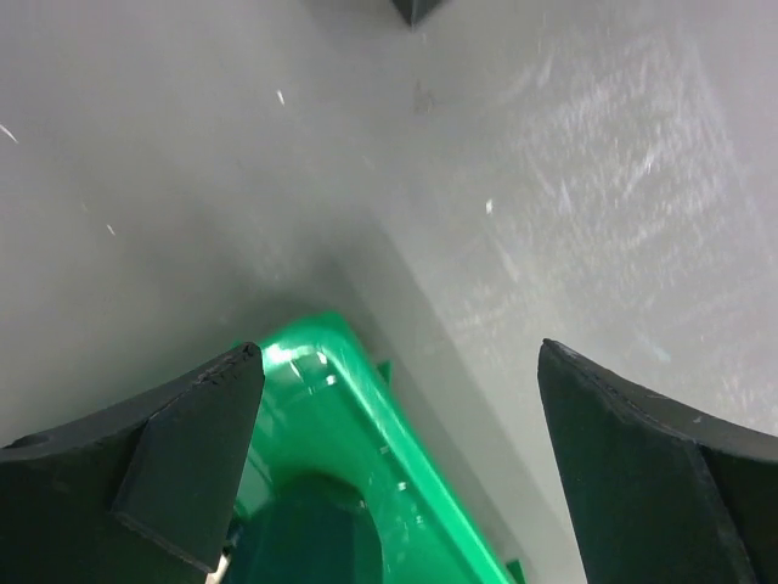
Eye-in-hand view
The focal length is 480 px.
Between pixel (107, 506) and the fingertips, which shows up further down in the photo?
pixel (107, 506)
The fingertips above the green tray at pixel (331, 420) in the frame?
yes
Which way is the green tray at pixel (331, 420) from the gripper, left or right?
left
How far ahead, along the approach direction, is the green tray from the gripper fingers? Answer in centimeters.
3.3 centimetres
